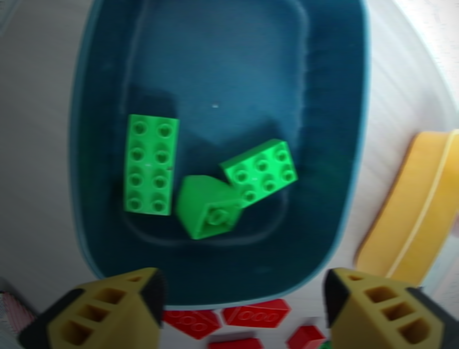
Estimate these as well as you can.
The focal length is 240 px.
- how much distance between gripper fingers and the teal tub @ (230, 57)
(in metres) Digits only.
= 0.149
